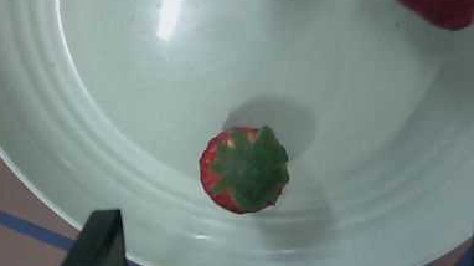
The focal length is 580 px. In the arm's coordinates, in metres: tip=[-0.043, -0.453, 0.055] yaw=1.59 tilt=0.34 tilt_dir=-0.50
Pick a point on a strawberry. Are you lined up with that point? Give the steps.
Strawberry: pixel (243, 160)
Spot straight below the gripper: (316, 115)
Offset right in the image ~ -0.022 m
Offset up in the image ~ -0.007 m
Image right, in the arm's axes = (cos(yaw), sin(yaw)) = (cos(1.59), sin(1.59)) = (-0.019, 1.000)
Image up, in the arm's axes = (-sin(yaw), cos(yaw)) = (-1.000, -0.019)
Move = offset right * image right + offset up * image up = -0.022 * (-0.019, 1.000) + (-0.007) * (-1.000, -0.019) = (0.007, -0.022) m
Target = tip + move = (-0.043, -0.453) + (0.007, -0.022) = (-0.036, -0.475) m
Distance to move = sqrt(0.007**2 + (-0.022)**2) = 0.023 m
Lined up (within 0.02 m)? 0.023 >= 0.02, so no
